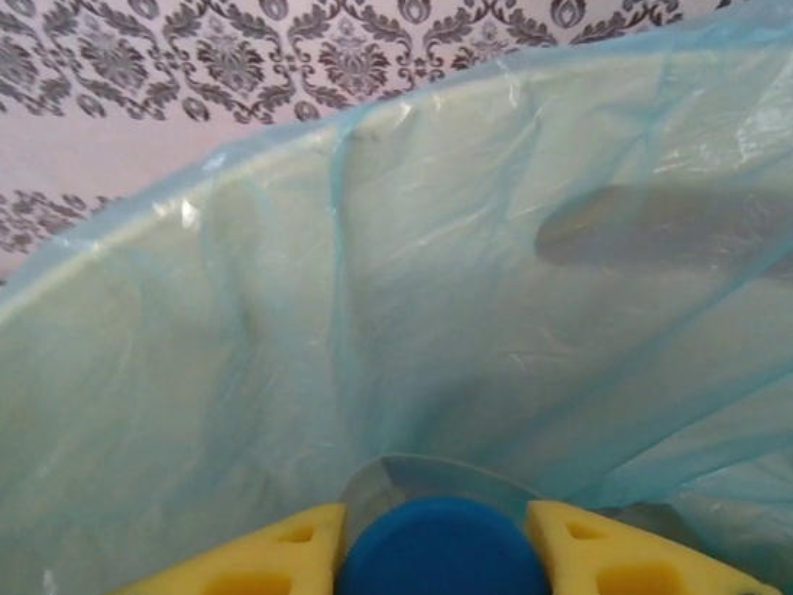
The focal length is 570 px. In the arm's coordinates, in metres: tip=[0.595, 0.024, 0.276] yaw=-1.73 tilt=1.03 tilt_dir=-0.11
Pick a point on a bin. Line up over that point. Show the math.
Bin: pixel (401, 258)
Where the gripper would land: (432, 536)
Offset right in the image ~ -0.005 m
Offset up in the image ~ 0.053 m
Image right, in the arm's axes = (cos(yaw), sin(yaw)) = (cos(-1.73), sin(-1.73)) = (-0.159, -0.987)
Image up, in the arm's axes = (-sin(yaw), cos(yaw)) = (0.987, -0.159)
Move = offset right * image right + offset up * image up = -0.005 * (-0.159, -0.987) + 0.053 * (0.987, -0.159) = (0.053, -0.003) m
New position = tip + move = (0.595, 0.024) + (0.053, -0.003) = (0.648, 0.021) m
Distance to move = sqrt(0.053**2 + (-0.003)**2) = 0.053 m
Lined up before the move (within 0.02 m)? 0.053 >= 0.02, so no
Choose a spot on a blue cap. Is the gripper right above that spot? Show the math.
Blue cap: pixel (443, 585)
Where the gripper would land: (432, 536)
Offset right in the image ~ 0.003 m
Offset up in the image ~ -0.010 m
Image right, in the arm's axes = (cos(yaw), sin(yaw)) = (cos(-1.73), sin(-1.73)) = (-0.159, -0.987)
Image up, in the arm's axes = (-sin(yaw), cos(yaw)) = (0.987, -0.159)
Move = offset right * image right + offset up * image up = 0.003 * (-0.159, -0.987) + (-0.010) * (0.987, -0.159) = (-0.010, -0.001) m
New position = tip + move = (0.595, 0.024) + (-0.010, -0.001) = (0.585, 0.023) m
Distance to move = sqrt((-0.010)**2 + (-0.001)**2) = 0.010 m
Lined up (within 0.02 m)? 0.010 < 0.02, so yes
